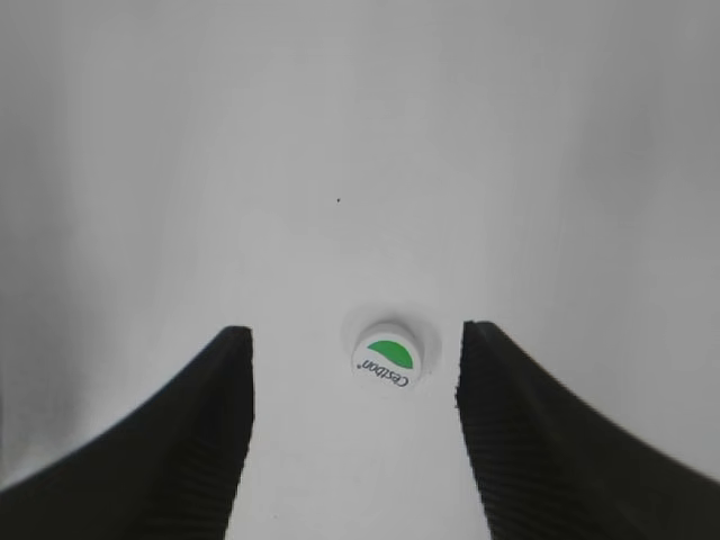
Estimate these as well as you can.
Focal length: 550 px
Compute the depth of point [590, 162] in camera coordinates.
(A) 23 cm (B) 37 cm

(A) 23 cm

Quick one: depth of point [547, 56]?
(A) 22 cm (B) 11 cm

(A) 22 cm

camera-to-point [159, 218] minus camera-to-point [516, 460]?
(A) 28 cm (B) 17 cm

(B) 17 cm

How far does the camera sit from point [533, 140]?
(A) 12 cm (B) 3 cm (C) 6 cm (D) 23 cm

(D) 23 cm

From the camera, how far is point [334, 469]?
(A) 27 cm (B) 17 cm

(A) 27 cm

